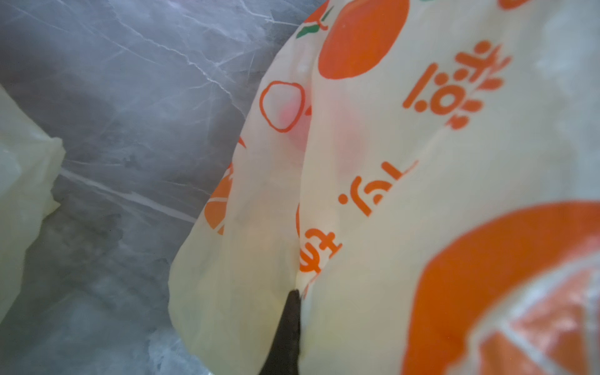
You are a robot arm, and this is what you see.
Input: Nearer to camera: the surface at (153,147), or the surface at (521,23)?
Output: the surface at (521,23)
Input: Guess how far the surface at (411,88) is from the lens.
Output: about 73 mm
Input: What's the straight distance from the surface at (156,196) over to the surface at (521,23)?
Output: about 191 mm
Input: Please tell me the depth of the surface at (475,64) as seen from the camera.
Output: about 61 mm
Input: Is it the surface at (439,59) or the surface at (156,196) that's farther from the camera?
Output: the surface at (156,196)
Input: How much distance separates the camera from the surface at (116,94)?
Output: about 152 mm
